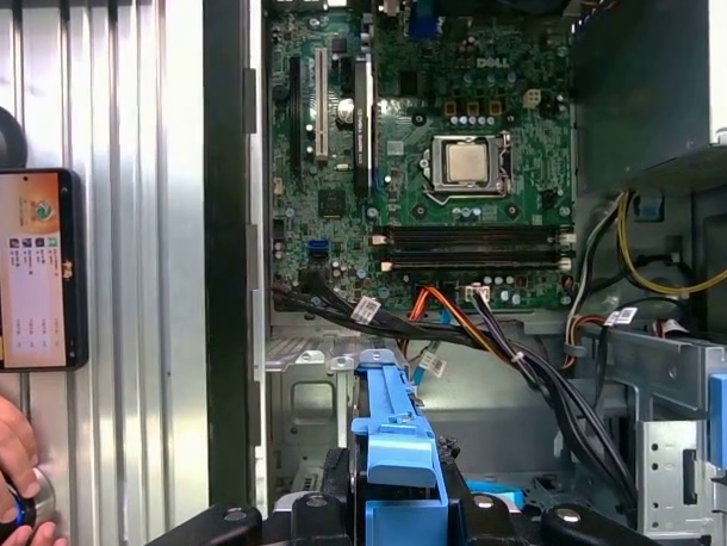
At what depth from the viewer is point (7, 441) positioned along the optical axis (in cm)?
36.0

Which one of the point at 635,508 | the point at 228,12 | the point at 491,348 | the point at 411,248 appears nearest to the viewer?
the point at 228,12

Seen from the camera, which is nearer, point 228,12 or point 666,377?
point 228,12

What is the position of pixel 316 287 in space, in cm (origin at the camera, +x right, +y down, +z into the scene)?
(-3.3, 1.1, 33.3)

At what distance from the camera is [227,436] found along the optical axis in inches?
8.68

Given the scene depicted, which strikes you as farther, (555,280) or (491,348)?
(555,280)

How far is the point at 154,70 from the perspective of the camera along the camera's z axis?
399 millimetres

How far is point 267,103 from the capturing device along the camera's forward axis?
0.38 metres

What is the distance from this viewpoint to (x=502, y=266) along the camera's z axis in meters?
0.38

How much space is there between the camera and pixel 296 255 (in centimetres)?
37.9

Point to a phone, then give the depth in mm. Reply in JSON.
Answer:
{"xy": [32, 268], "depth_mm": 382}

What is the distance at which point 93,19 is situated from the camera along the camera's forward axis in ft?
1.31

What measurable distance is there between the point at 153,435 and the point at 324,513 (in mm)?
350

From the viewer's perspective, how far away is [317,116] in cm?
37.5

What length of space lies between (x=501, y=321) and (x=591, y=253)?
91 millimetres

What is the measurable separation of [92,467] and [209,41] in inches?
14.21

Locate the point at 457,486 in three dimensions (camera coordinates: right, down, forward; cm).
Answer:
(2.4, 5.5, 12.0)

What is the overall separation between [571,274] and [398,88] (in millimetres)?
208

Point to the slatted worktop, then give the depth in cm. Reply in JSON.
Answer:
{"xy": [135, 231], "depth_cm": 39.7}
